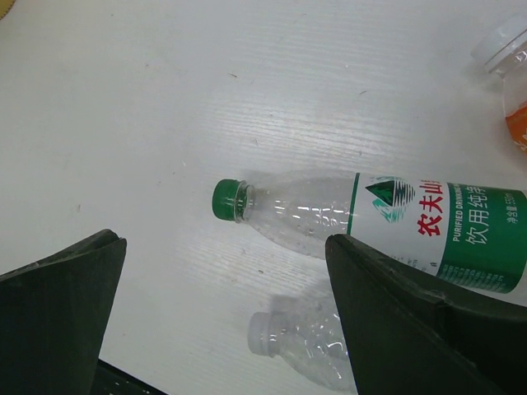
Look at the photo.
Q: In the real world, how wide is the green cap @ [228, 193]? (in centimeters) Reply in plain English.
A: It's about 2.5 centimeters across.
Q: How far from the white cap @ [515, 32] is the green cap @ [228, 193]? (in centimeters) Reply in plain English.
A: Looks like 19.6 centimeters.
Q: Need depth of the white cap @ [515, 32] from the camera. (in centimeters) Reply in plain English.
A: Roughly 19.6 centimeters from the viewpoint.
